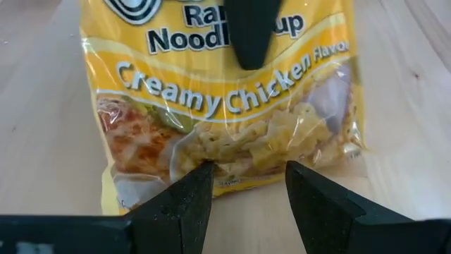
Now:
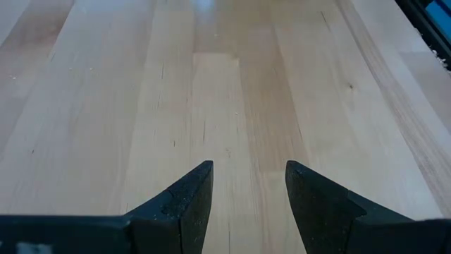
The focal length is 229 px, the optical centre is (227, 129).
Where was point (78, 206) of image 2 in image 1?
[63, 205]
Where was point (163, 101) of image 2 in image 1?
hidden
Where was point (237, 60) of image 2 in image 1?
hidden
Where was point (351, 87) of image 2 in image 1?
[417, 76]
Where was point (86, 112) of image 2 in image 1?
[87, 88]
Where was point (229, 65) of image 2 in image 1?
hidden
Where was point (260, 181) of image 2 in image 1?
hidden
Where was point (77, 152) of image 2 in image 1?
[71, 134]
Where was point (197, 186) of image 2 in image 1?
on the gripper
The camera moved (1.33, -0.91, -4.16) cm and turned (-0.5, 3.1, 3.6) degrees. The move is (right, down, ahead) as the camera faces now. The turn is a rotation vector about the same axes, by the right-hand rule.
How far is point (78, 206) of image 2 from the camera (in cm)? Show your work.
Match in image 1: (63, 205)
Lens distortion: small
Without the rotation = (63, 205) rotated by (0.5, -3.1, -3.6) degrees = (49, 217)
Parallax in x = 49 - 78 = -29 px
Pixels from centre = 49 - 227 = -178 px
Depth = (focal length * move right - pixels from centre * move ahead) / parallax = (229 * 1.33 - (-178) * (-4.16)) / (-29) = (304.57 - 740.48) / (-29) = -435.91 / (-29) = 15.0 cm
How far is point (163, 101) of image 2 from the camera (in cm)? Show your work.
Match in image 1: hidden, so can't triangulate
Depth ≈ 20.3 cm
